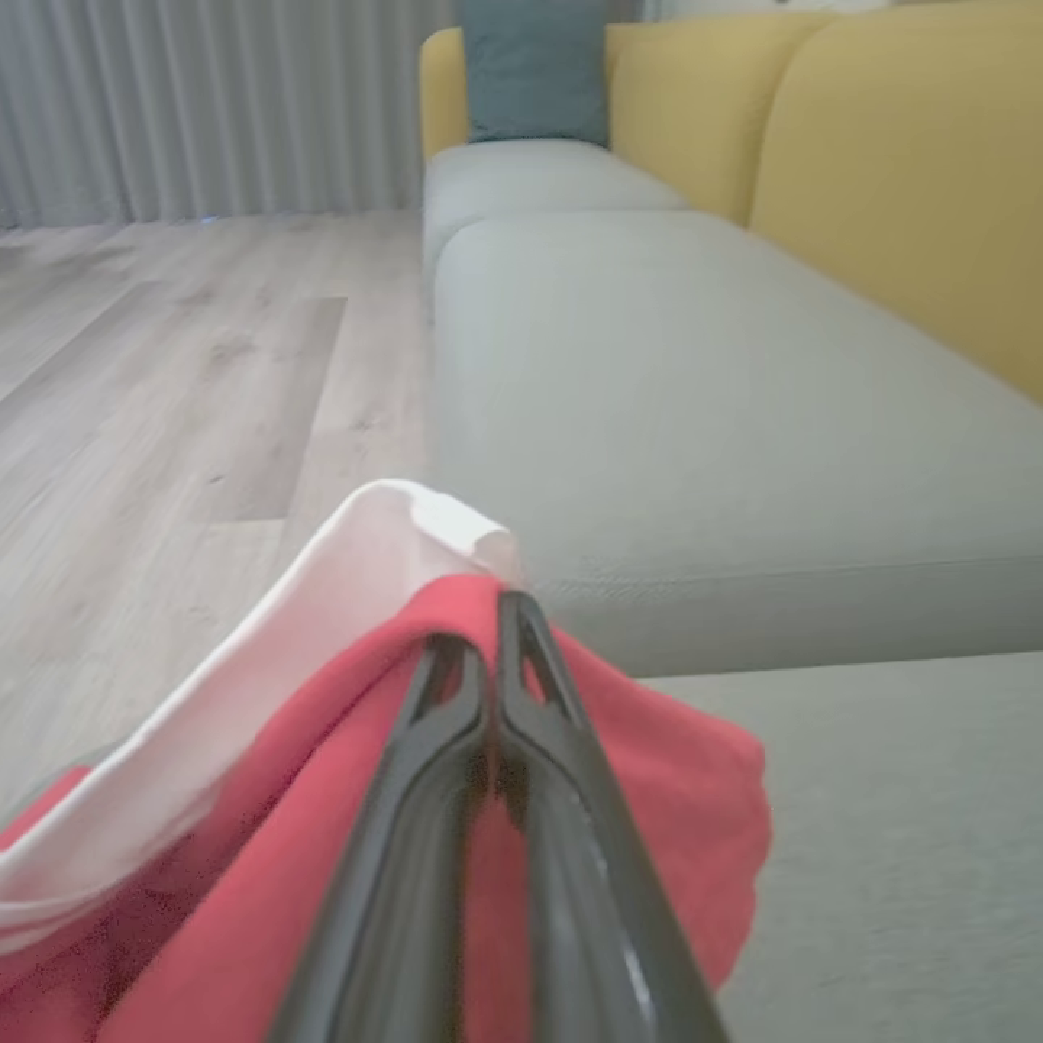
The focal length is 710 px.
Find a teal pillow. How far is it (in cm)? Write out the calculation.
Location: (528, 38)
Endpoints: (467, 73), (603, 73)
Size in pixels = 603 - 467 = 136 px
True size ≈ 43.4 cm
Distance = focal length * true size / size in pixels = 710 * 43.4 / 136 = 226.6 cm
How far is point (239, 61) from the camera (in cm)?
285.8
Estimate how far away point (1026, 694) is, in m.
0.327
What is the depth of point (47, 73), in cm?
280.5
